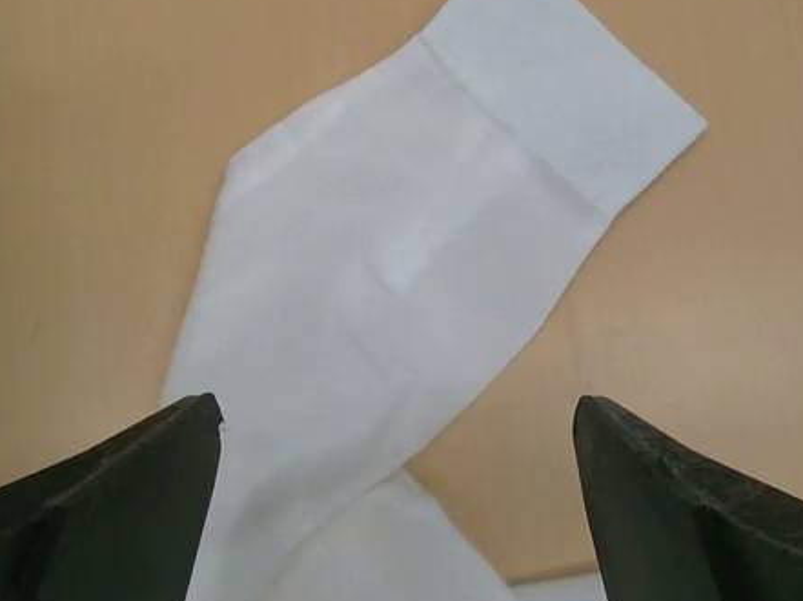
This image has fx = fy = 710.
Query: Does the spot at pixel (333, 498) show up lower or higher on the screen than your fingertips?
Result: lower
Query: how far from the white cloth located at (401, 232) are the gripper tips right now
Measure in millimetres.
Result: 144
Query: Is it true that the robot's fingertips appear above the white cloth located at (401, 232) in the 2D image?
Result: no
